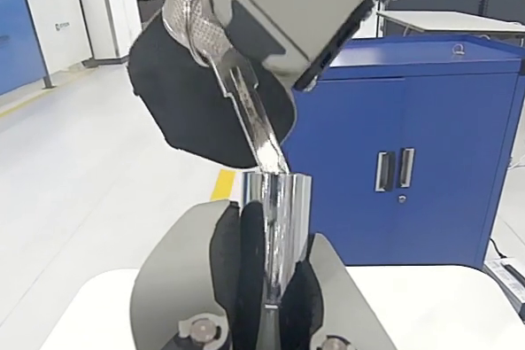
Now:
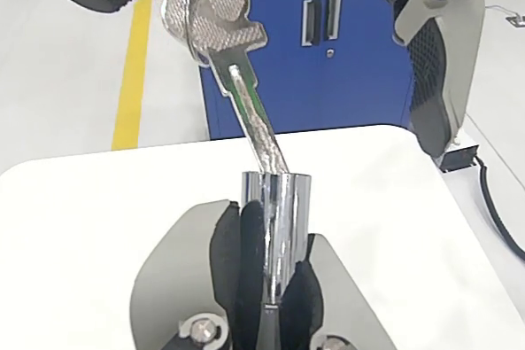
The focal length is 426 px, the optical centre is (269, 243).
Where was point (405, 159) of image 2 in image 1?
[478, 296]
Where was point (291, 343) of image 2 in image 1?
moved
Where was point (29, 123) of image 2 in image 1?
[119, 242]
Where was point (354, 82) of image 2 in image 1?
[425, 227]
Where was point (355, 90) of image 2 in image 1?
[426, 234]
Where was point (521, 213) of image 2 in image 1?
out of view
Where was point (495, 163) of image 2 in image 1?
out of view
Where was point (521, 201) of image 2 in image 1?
out of view
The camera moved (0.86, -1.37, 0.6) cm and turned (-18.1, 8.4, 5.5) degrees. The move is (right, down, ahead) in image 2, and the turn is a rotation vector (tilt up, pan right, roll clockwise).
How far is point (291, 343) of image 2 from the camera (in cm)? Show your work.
In image 1: it moved, so can't triangulate
Depth ≈ 10.9 cm
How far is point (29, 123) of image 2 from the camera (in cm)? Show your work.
In image 1: (119, 242)
Lens distortion: small
With the camera's turn undone = (119, 242) rotated by (18.1, -8.4, -5.5) degrees = (28, 118)
Parallax in y = 118 - 123 = -5 px, too small to triangulate
Depth ≈ 167.9 cm
